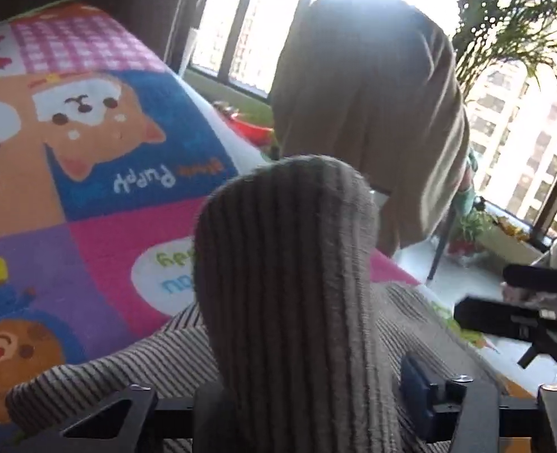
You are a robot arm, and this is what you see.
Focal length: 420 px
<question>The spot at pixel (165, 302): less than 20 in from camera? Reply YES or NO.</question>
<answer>YES</answer>
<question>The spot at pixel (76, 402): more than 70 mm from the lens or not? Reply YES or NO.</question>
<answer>YES</answer>
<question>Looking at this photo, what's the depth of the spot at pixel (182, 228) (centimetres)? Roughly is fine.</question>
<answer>Estimated at 37 cm.</answer>
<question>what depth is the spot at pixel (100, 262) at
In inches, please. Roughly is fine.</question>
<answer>Approximately 12 in.</answer>
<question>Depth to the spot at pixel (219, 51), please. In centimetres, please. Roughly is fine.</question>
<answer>It's 322 cm away.</answer>
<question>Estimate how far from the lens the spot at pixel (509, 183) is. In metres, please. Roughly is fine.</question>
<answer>That's 1.85 m.</answer>
